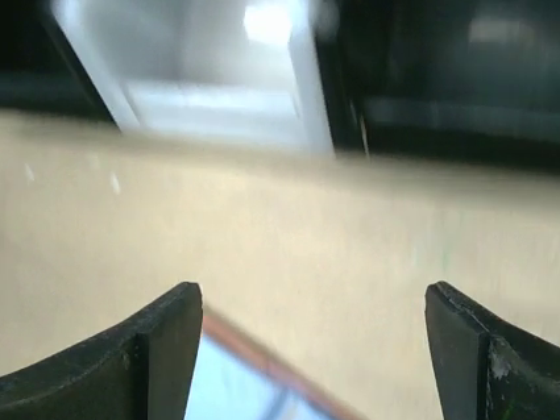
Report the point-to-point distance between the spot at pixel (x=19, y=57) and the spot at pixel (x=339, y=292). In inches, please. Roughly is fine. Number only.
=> 10
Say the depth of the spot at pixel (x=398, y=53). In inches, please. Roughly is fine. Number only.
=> 10
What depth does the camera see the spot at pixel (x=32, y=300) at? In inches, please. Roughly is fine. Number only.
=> 14
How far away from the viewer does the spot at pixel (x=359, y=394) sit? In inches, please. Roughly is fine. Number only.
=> 10
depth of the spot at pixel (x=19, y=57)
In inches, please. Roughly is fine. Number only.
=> 14
